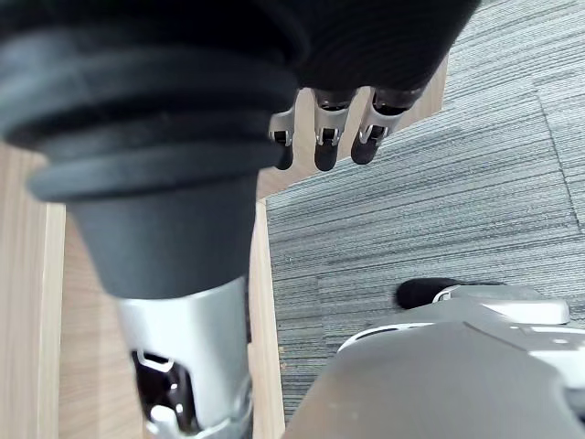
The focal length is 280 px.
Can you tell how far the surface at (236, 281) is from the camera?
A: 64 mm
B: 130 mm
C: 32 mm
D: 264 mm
A
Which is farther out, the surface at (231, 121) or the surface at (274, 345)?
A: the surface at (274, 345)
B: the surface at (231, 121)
A
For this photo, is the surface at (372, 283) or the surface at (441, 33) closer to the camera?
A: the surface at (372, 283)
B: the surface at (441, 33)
B
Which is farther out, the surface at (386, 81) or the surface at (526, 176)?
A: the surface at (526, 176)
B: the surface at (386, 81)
A
